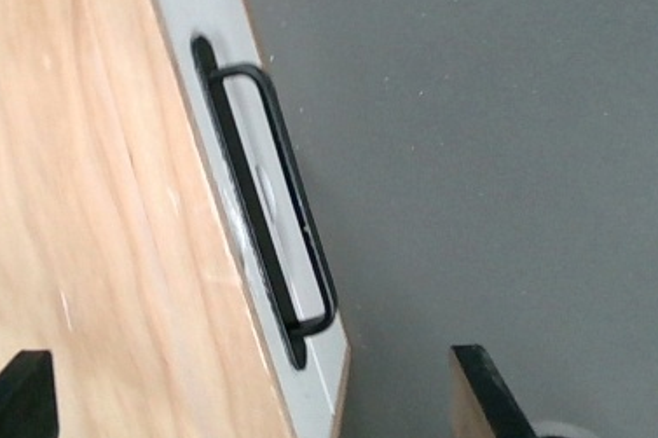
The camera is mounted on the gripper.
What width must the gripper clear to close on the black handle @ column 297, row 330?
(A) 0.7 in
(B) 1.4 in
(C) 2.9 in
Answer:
(B)
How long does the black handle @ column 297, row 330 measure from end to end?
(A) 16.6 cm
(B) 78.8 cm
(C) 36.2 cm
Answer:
(A)
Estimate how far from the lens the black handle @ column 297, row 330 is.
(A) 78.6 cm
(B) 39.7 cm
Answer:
(B)
